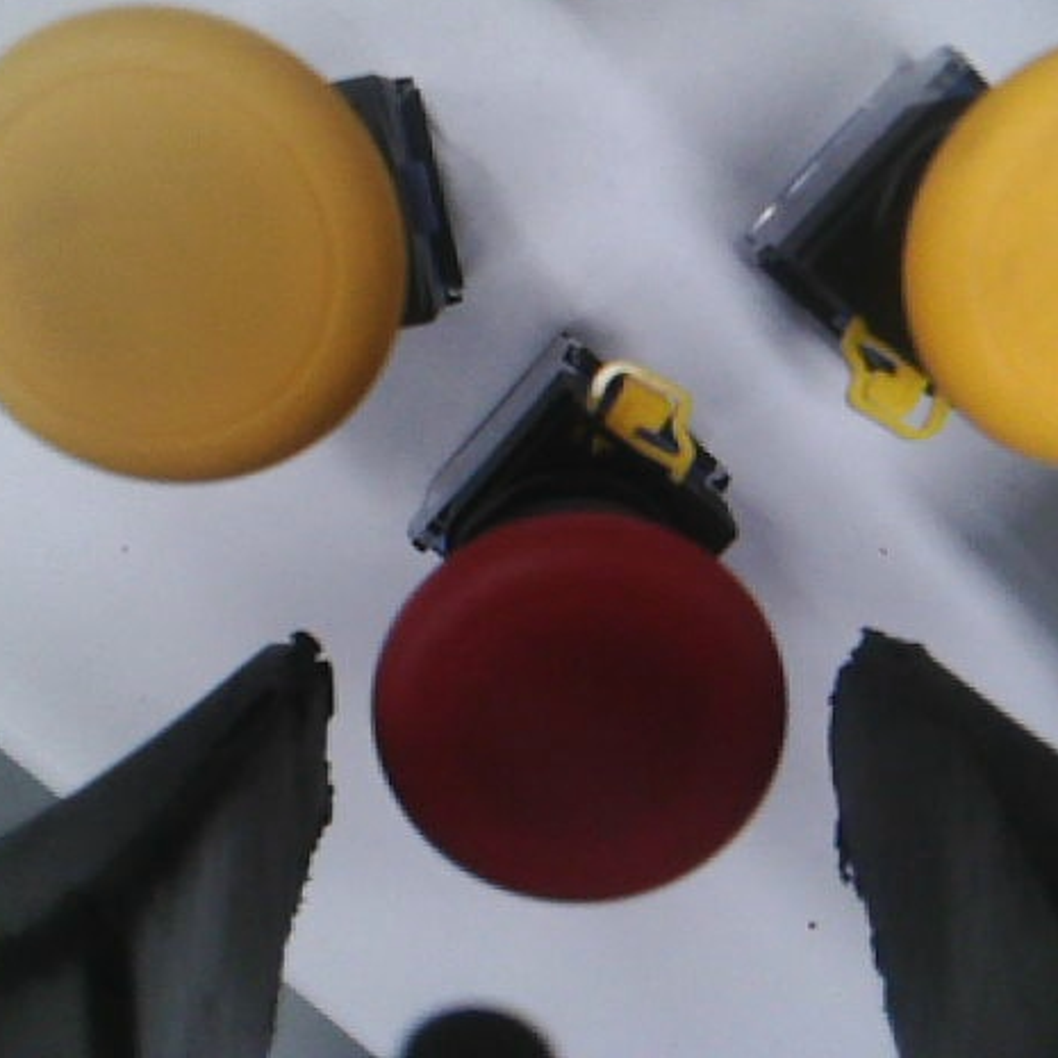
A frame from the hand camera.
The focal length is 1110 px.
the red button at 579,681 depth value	10 centimetres
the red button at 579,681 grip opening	4 centimetres
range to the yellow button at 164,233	9 centimetres
